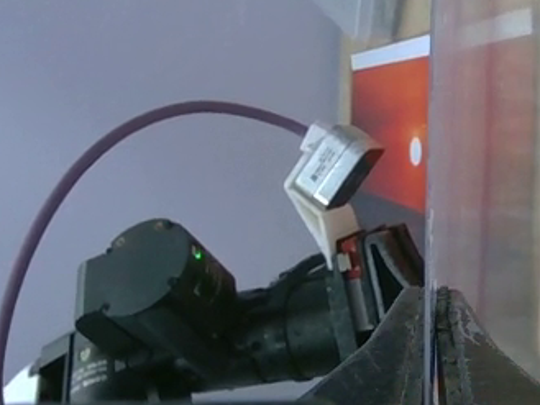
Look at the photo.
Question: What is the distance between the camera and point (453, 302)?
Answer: approximately 0.125 m

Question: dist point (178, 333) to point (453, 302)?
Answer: approximately 0.278 m

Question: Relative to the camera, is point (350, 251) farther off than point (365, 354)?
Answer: yes

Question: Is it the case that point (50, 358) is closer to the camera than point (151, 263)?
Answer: no

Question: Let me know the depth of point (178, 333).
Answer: approximately 0.388 m

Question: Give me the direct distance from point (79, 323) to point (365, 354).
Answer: approximately 0.307 m

